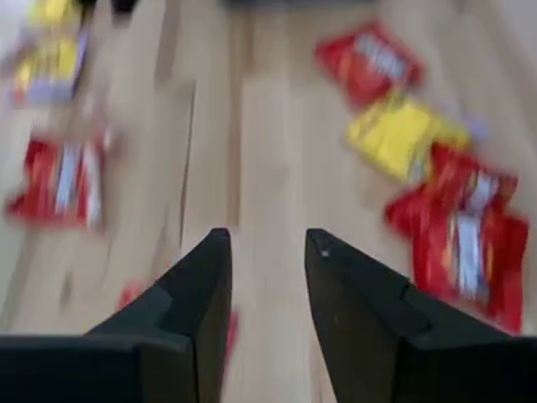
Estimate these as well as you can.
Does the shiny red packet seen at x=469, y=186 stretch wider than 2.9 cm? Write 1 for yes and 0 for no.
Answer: 1
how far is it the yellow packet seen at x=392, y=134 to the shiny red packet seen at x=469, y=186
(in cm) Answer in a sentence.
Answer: The actual distance between the yellow packet seen at x=392, y=134 and the shiny red packet seen at x=469, y=186 is close to 6.7 cm.
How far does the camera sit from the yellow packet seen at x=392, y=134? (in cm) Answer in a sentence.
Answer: The depth of the yellow packet seen at x=392, y=134 is 32.5 cm.
